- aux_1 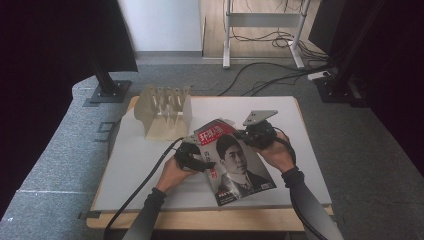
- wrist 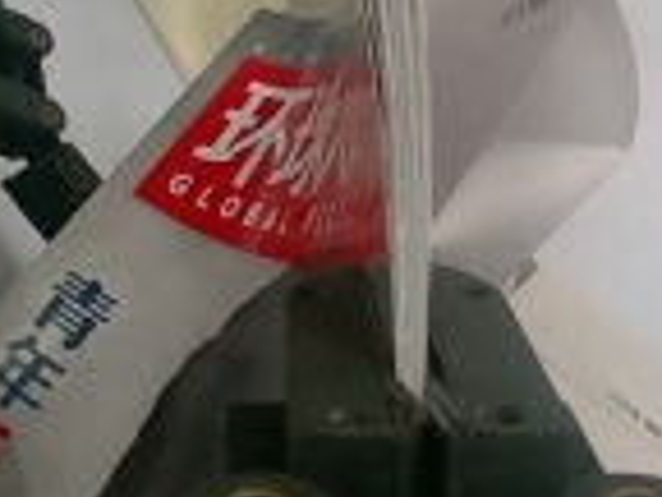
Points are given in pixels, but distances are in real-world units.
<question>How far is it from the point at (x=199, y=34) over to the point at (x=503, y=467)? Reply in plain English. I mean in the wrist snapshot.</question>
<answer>The straight-line distance between the point at (x=199, y=34) and the point at (x=503, y=467) is 0.328 meters.</answer>
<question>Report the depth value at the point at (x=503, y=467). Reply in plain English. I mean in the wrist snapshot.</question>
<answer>Looking through the camera, the point at (x=503, y=467) is about 0.075 meters away.</answer>
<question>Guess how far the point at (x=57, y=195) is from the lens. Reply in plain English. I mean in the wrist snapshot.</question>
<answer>The picture puts the point at (x=57, y=195) at a depth of 0.262 meters.</answer>
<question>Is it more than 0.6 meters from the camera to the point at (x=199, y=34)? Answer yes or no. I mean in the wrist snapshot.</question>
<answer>No</answer>
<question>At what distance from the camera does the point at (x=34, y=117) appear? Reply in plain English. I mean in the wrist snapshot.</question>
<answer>The picture puts the point at (x=34, y=117) at a depth of 0.250 meters.</answer>
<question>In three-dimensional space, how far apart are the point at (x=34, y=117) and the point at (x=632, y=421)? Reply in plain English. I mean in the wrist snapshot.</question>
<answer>The actual distance between the point at (x=34, y=117) and the point at (x=632, y=421) is close to 0.199 meters.</answer>
